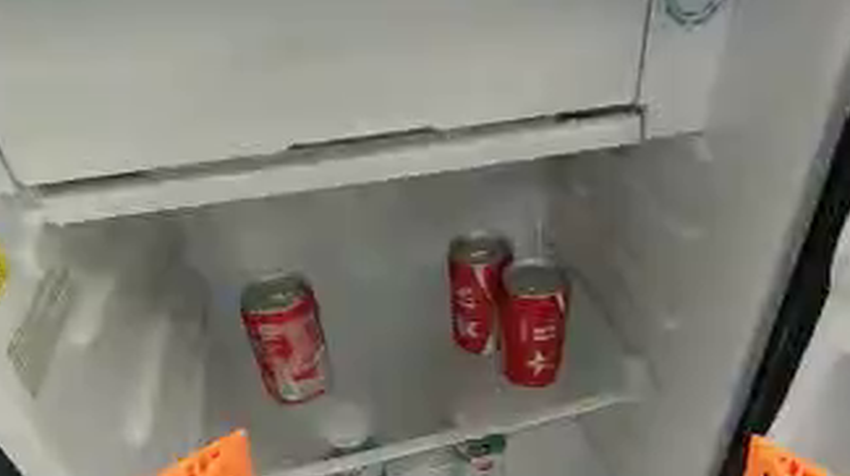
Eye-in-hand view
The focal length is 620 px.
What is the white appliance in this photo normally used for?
It is normally used for keeping food and beverages cold.
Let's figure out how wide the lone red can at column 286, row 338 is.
0.059 metres
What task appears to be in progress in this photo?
A gripper appears to be reaching into a refrigerator, possibly to handle the drink cans.
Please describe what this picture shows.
The picture shows the interior of an open white refrigerator with three red cans on a shelf and the orange tips of a gripper at the lower edge.
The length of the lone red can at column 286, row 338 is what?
0.109 metres
